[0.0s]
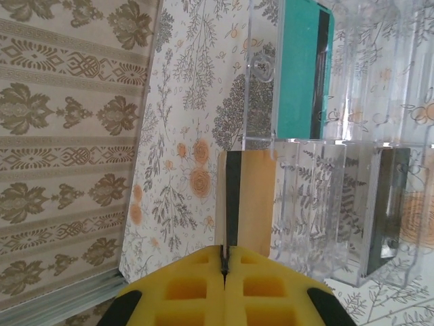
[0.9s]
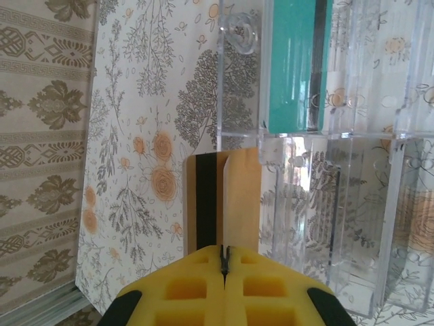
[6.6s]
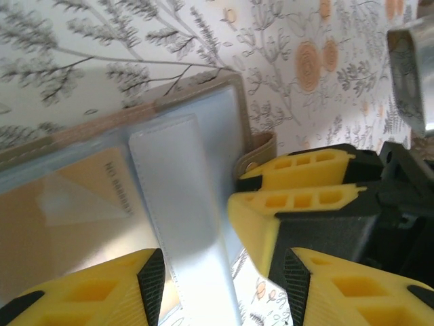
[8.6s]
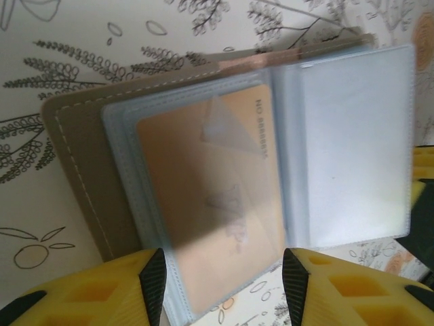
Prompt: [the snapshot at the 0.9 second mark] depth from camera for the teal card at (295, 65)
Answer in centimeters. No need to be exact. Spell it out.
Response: twelve centimetres

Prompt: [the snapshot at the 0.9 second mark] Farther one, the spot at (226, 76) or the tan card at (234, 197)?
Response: the spot at (226, 76)

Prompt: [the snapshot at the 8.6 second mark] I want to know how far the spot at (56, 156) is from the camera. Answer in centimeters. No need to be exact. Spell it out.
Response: eight centimetres

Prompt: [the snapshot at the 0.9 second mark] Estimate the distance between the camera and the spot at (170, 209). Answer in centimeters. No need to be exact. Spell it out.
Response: thirty centimetres

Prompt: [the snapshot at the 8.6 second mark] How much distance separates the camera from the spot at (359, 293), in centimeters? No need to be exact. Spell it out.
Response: seven centimetres

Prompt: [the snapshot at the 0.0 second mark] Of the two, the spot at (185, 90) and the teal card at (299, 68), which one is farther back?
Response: the spot at (185, 90)

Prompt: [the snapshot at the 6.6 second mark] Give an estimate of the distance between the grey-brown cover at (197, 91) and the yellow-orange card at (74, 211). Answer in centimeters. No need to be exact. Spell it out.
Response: eight centimetres

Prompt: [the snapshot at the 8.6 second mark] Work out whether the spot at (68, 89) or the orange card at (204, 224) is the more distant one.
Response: the orange card at (204, 224)

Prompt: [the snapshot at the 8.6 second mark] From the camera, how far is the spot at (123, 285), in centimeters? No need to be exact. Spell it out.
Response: seven centimetres

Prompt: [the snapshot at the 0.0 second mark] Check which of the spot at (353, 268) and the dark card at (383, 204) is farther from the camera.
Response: the spot at (353, 268)

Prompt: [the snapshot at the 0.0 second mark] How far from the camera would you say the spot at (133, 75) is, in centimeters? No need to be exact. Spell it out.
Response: forty-three centimetres

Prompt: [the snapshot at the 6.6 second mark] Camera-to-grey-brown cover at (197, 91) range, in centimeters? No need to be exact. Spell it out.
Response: thirteen centimetres

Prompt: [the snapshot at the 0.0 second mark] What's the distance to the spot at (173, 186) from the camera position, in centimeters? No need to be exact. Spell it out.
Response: thirty-nine centimetres

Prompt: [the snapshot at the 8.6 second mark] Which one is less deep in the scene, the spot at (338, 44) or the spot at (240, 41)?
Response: the spot at (240, 41)

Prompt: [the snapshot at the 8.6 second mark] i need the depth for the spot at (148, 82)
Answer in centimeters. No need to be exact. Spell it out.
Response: nine centimetres

